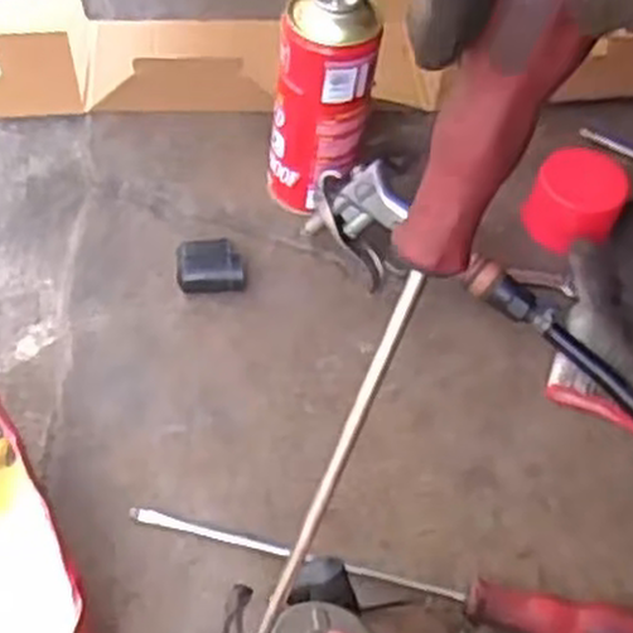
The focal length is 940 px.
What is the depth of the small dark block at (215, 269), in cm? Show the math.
Edge pixels: (176, 267), (245, 267)
True span ~ 4.8 cm
Span in pixels = 245 - 176 = 69 px
Depth = focal length * true span / span in pixels = 940 * 4.8 / 69 = 65.4 cm
